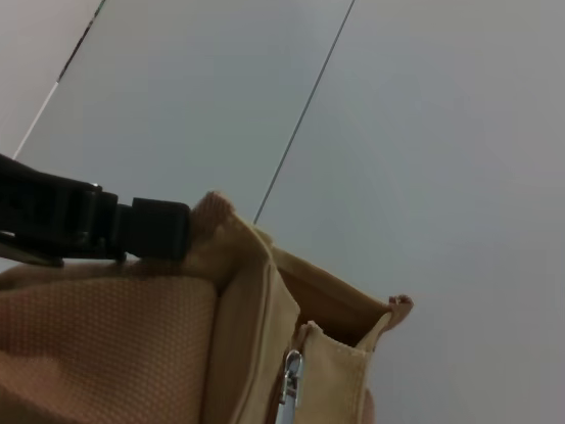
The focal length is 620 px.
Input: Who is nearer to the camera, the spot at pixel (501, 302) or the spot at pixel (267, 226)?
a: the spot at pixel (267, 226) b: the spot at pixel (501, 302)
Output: b
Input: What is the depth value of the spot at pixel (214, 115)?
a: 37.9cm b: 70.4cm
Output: b
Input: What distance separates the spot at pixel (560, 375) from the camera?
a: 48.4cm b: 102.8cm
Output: a
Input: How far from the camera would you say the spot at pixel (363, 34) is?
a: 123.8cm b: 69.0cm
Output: b
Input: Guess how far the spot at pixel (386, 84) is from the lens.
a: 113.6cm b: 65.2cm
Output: b
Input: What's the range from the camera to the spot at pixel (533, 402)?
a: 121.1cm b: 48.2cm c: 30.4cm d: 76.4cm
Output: b
